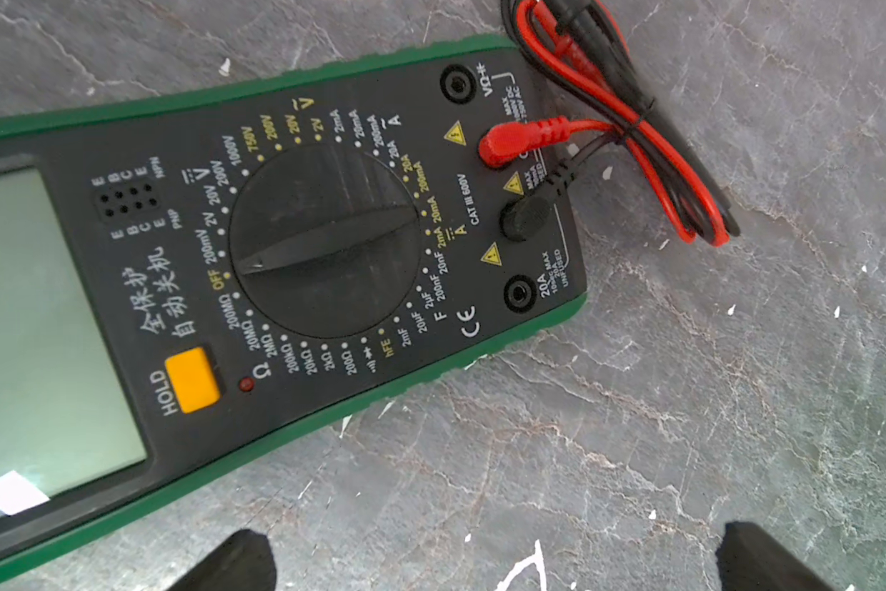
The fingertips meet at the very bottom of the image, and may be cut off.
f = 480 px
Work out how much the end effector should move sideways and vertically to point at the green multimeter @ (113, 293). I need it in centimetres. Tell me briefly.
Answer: Shift 8.3 centimeters left and 4.0 centimeters up.
